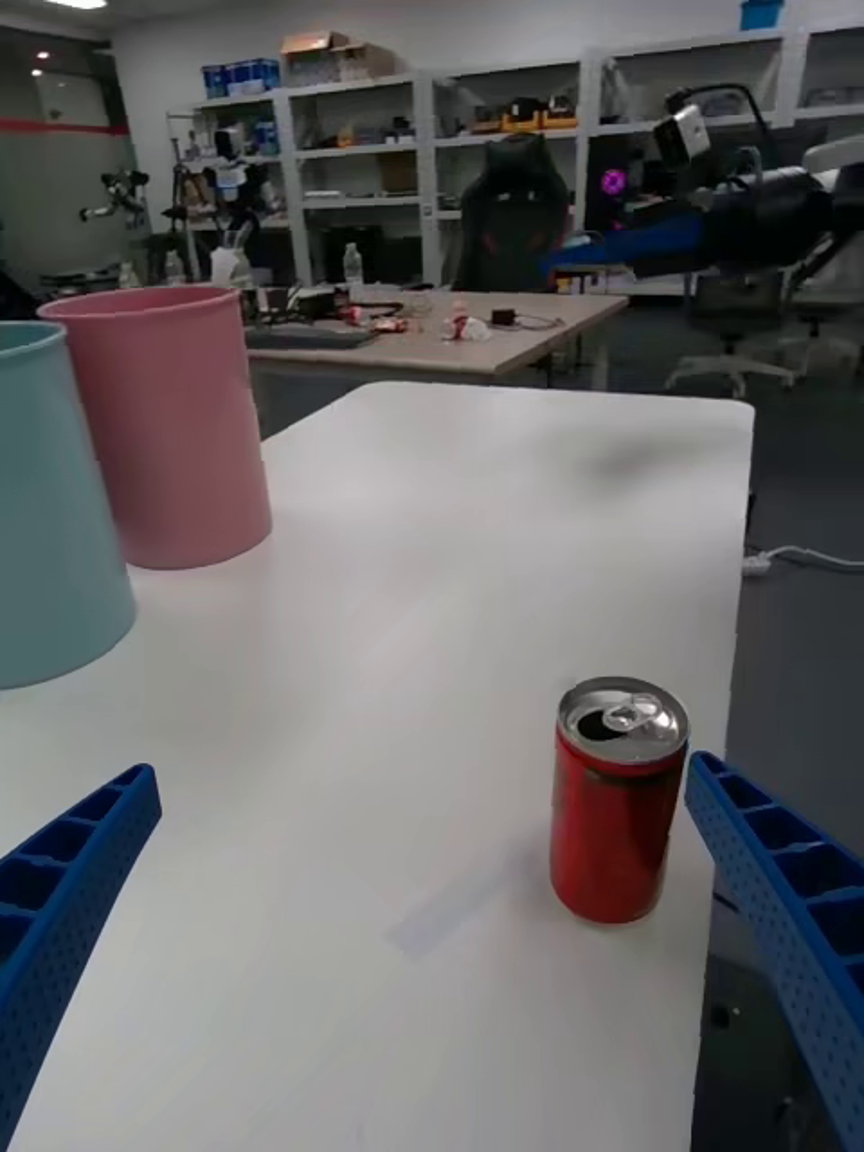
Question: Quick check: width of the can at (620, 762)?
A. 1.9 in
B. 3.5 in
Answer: A

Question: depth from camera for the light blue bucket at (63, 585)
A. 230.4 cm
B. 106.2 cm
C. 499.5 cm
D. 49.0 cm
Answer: D

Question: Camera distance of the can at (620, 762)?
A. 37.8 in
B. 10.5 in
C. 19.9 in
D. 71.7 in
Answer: B

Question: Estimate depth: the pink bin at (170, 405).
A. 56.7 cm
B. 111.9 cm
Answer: A

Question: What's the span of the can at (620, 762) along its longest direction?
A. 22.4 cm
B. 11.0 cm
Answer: B

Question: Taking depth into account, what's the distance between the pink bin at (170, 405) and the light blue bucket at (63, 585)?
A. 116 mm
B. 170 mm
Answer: B

